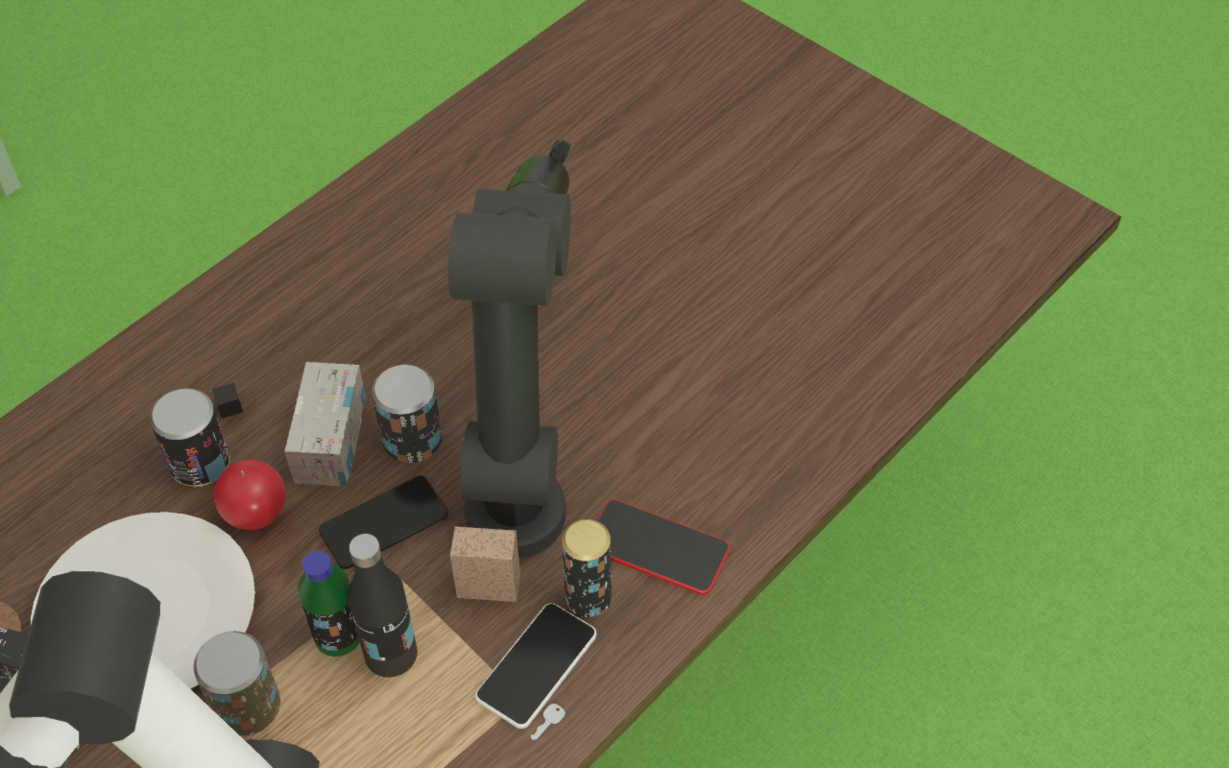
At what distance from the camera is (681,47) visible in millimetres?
2440

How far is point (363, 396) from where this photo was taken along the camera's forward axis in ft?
6.654

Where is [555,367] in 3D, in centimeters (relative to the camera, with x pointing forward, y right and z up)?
(207.5, -7.6, 2.2)

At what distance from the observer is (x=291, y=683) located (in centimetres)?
180.9

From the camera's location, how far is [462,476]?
180.8 centimetres

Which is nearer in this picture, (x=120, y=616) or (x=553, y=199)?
(x=120, y=616)

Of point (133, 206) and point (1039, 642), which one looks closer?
point (1039, 642)

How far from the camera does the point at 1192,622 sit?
2.816 metres

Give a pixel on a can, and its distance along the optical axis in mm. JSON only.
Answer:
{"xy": [587, 567], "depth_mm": 1763}

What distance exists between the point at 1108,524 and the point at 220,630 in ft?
5.694

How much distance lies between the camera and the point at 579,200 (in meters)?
2.252

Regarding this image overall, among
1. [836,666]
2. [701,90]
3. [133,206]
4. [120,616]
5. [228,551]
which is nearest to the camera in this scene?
[120,616]

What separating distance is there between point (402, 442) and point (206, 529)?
0.824 ft

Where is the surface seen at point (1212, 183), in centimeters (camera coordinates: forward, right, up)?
(344.8, 127.2, 42.6)

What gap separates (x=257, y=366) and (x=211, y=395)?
0.070 m

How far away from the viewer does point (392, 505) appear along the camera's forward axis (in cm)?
194.1

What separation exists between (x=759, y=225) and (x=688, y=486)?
44.1cm

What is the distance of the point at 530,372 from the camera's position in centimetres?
173.5
